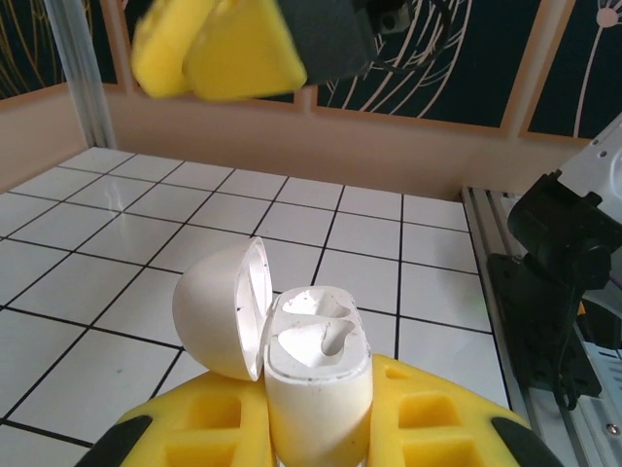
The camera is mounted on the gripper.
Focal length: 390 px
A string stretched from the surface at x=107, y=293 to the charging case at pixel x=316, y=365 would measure 42 cm.
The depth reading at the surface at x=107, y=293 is 42 cm.
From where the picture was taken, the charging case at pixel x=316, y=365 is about 7 cm away.
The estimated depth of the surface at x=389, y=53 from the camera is 61 cm.
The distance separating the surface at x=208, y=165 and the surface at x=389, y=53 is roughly 36 cm.
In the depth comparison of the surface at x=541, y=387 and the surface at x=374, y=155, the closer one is the surface at x=541, y=387.
